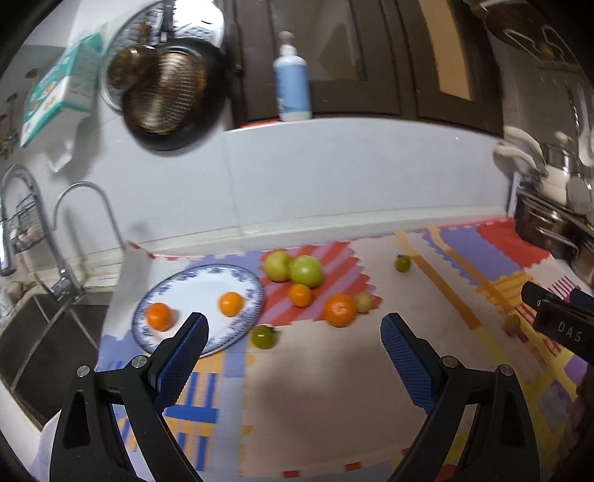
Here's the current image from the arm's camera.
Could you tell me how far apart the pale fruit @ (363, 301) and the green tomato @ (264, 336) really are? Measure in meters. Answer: 0.129 meters
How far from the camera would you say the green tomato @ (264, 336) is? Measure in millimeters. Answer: 242 millimeters
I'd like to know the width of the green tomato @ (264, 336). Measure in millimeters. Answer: 32 millimeters
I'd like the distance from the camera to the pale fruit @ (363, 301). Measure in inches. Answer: 10.8 inches
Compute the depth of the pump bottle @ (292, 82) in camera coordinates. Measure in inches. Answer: 12.6 inches
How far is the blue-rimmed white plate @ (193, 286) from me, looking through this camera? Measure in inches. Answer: 14.7 inches
